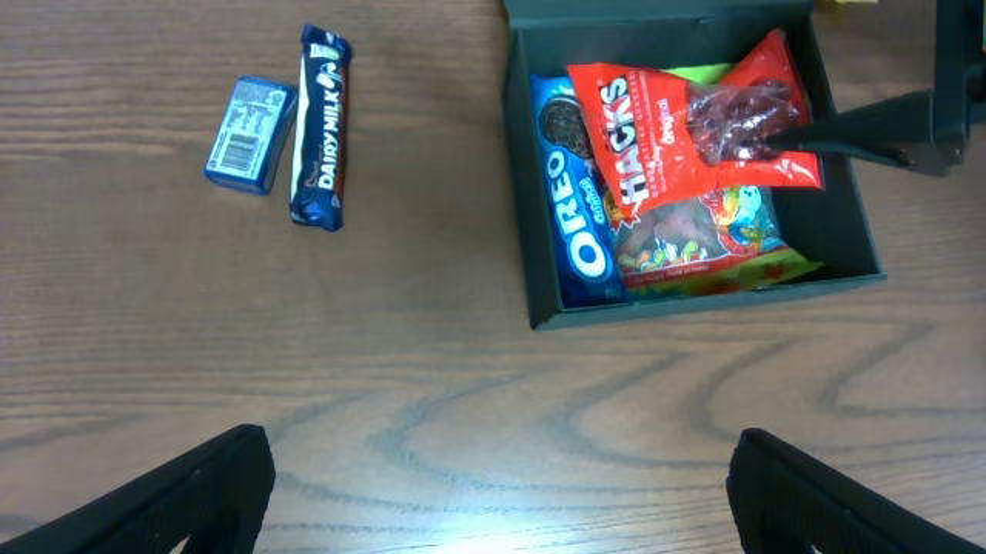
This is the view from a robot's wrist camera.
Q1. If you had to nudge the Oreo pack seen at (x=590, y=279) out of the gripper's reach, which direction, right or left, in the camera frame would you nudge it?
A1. Right.

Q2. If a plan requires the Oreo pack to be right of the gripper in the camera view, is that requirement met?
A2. Yes.

